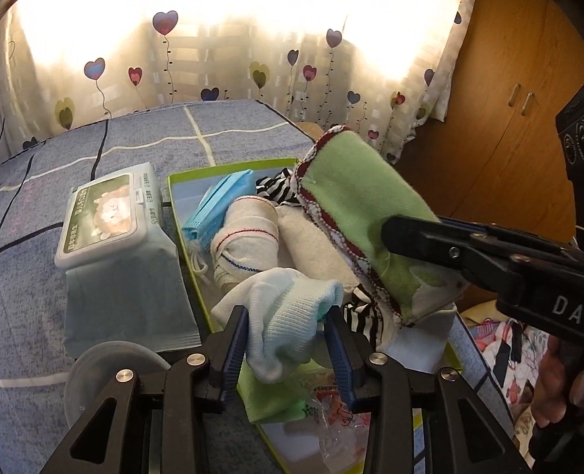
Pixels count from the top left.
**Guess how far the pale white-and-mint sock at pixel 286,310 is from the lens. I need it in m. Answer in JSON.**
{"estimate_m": 0.105}

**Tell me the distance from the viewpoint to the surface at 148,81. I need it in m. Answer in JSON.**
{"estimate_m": 0.410}

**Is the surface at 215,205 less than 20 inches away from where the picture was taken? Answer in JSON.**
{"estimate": true}

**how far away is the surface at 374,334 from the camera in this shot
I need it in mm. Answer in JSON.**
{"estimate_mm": 148}

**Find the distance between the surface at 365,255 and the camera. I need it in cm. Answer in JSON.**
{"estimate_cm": 12.2}

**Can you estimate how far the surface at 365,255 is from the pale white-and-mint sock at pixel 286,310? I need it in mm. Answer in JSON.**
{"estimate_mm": 50}

